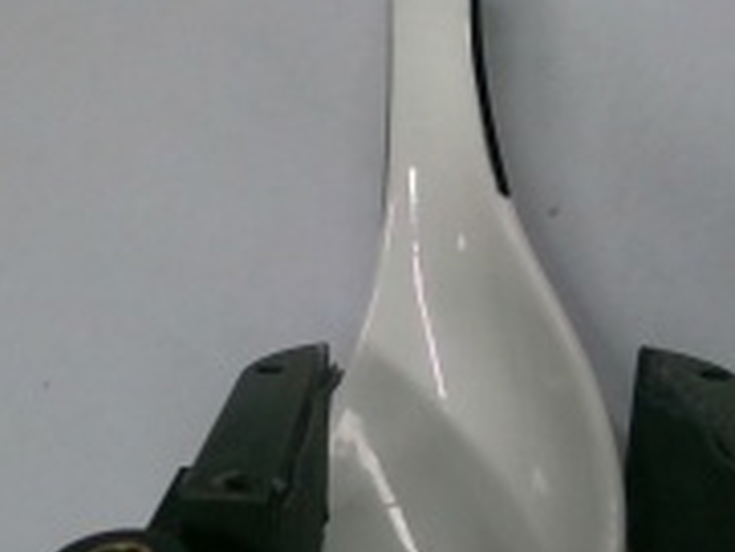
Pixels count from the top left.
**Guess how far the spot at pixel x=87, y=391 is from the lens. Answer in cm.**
That's 12.7 cm.

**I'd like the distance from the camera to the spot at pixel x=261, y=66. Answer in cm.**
About 14.4 cm from the camera.

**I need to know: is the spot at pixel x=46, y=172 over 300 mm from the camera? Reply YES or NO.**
NO

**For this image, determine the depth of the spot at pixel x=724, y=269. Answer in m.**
Its depth is about 0.117 m.

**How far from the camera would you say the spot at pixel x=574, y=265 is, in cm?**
Around 12.1 cm.

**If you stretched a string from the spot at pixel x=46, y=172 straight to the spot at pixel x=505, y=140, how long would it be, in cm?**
Approximately 7.3 cm.

